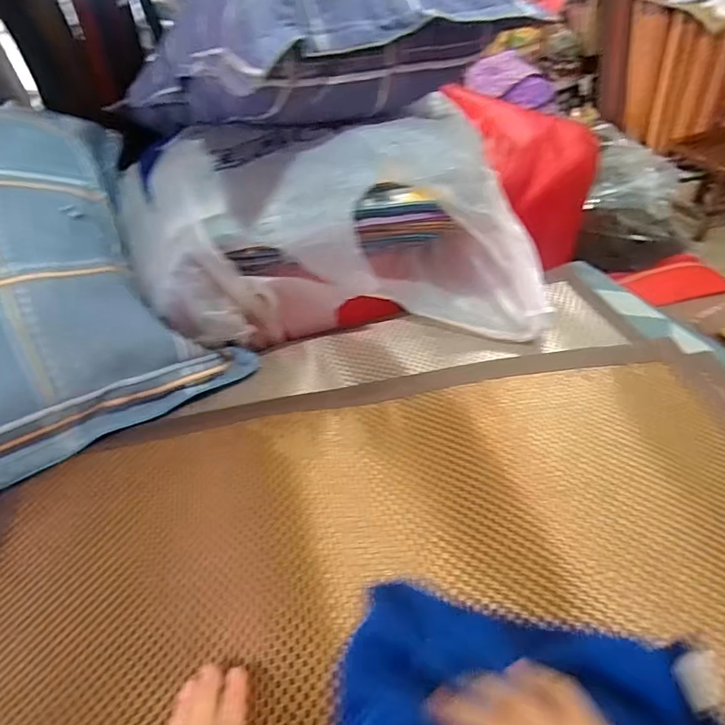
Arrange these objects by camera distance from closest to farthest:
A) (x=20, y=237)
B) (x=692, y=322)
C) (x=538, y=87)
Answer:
(x=20, y=237), (x=692, y=322), (x=538, y=87)

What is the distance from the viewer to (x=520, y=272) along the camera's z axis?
0.593 meters

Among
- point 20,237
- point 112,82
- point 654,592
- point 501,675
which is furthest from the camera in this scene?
point 112,82

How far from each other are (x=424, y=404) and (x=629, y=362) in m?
0.238

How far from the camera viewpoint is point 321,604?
1.295 ft

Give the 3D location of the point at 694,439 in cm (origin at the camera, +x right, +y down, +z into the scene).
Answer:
(31.8, 7.4, 47.7)

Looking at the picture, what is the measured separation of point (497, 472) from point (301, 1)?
0.486m

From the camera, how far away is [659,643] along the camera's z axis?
1.162 feet

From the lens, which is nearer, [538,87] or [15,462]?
[15,462]

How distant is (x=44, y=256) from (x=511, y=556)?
1.941 feet

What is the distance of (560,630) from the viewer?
37.7 cm

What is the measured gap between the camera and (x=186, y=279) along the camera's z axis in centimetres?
55.7

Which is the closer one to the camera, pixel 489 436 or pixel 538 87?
pixel 489 436

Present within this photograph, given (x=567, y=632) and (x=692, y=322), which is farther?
(x=692, y=322)

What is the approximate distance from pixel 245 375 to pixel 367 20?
41.1 cm

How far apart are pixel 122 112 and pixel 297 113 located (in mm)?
557

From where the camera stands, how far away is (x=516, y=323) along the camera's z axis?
609 mm

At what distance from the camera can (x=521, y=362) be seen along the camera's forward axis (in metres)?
0.581

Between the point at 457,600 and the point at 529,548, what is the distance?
0.074 meters

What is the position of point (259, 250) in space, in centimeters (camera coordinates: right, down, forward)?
(-11.5, -12.5, 55.8)

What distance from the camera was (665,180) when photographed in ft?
3.858

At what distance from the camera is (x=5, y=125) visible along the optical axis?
71.3 cm

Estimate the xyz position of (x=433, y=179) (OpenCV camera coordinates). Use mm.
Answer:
(81, -207, 564)
